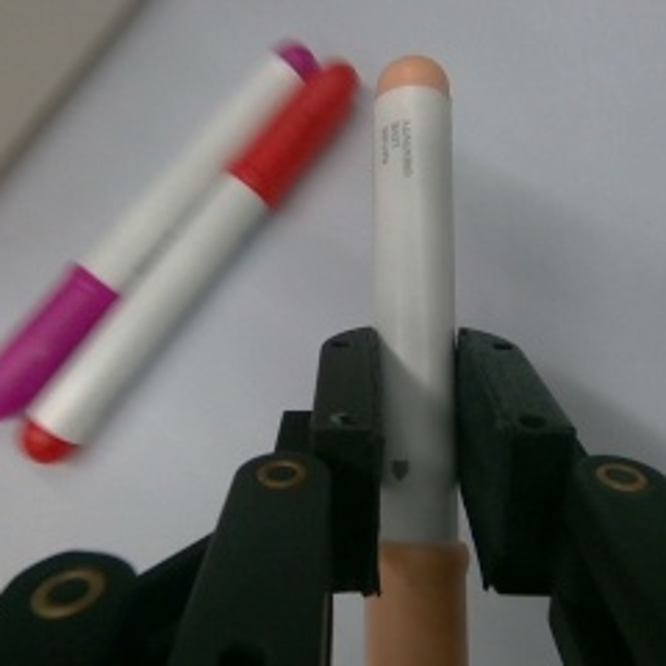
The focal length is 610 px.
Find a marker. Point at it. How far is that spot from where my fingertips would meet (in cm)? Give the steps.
Where the fingertips would meet: pixel (402, 368), depth ~ 11.2 cm
Marker: pixel (37, 348), depth ~ 15.8 cm
Ahead = object depth - fingertip depth = 15.8 - 11.2 = 4.6 cm
Right of the fingertips ~ -9.3 cm
Down from the fingertips ~ -0.3 cm
Straight-line distance = sqrt(ahead**2 + right**2 + down**2) = sqrt(4.6**2 + (-9.3)**2 + (-0.3)**2) = 10.4 cm
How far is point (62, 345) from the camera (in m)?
0.16
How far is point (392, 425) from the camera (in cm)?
9.1
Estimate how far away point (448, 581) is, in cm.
8.5
